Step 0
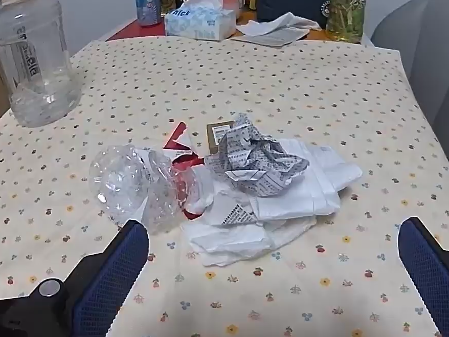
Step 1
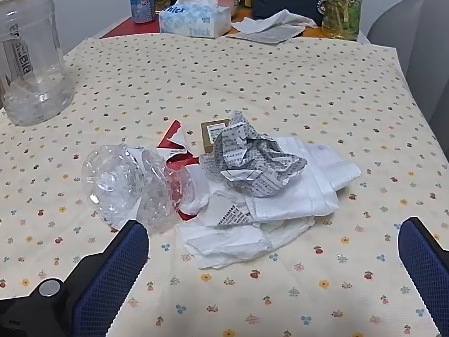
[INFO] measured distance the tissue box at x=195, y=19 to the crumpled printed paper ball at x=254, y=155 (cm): 46.5
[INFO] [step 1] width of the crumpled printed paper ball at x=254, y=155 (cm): 6.3
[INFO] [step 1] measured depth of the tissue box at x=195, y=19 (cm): 60.3
